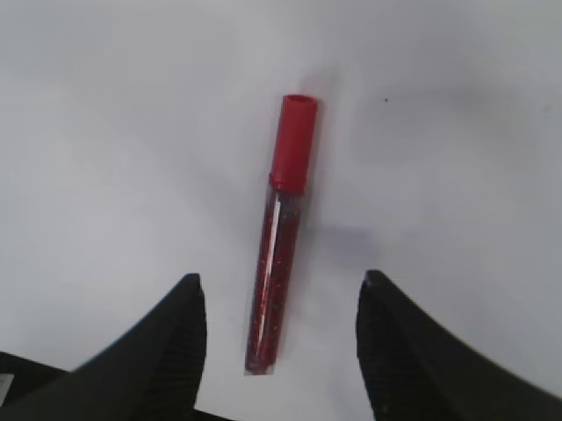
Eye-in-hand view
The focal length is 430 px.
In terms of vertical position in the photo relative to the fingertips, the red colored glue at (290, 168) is further up.
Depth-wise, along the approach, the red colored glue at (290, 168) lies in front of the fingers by 4.2 centimetres.
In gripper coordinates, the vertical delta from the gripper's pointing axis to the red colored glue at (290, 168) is 1.8 centimetres up.
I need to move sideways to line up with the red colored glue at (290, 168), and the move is 0.5 centimetres right.
